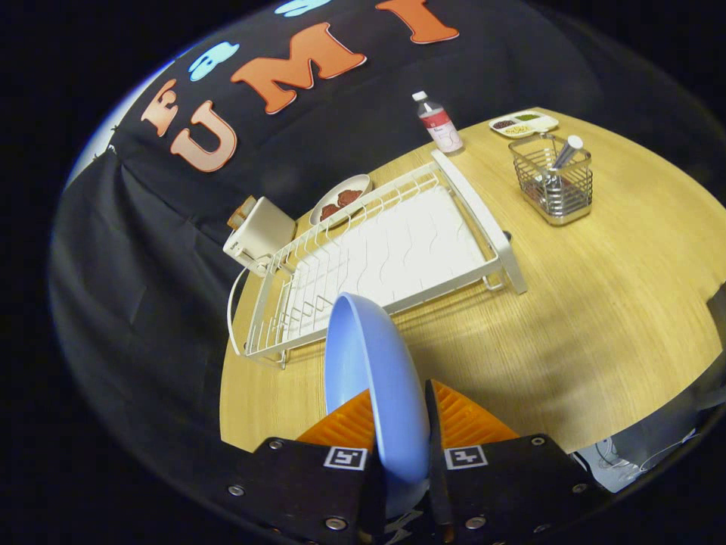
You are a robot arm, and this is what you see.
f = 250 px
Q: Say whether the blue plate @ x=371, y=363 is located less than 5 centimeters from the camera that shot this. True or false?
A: False.
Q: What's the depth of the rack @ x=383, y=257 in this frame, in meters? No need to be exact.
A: Approximately 0.39 meters.
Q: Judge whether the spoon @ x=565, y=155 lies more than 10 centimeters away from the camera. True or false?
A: True.
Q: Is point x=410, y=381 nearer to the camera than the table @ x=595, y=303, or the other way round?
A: Point x=410, y=381.
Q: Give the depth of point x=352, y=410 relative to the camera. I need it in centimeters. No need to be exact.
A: Approximately 10 centimeters.
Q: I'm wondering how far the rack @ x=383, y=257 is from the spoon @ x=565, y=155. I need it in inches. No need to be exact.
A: Approximately 12 inches.
